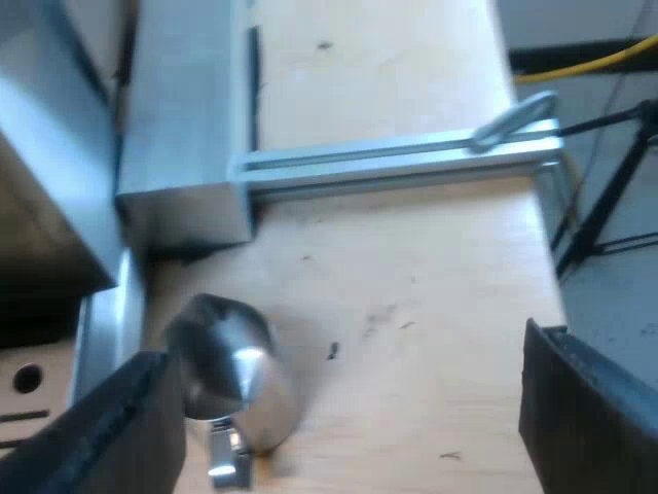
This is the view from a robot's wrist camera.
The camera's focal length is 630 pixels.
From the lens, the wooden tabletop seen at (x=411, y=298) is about 460 mm away.
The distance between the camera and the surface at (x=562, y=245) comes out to 1421 mm.
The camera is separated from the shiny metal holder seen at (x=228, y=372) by 332 mm.
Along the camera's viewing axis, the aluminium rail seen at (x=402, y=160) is 490 mm out.
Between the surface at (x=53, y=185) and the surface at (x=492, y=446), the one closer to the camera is the surface at (x=53, y=185).
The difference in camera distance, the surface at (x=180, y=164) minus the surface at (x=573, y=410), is 342 mm.
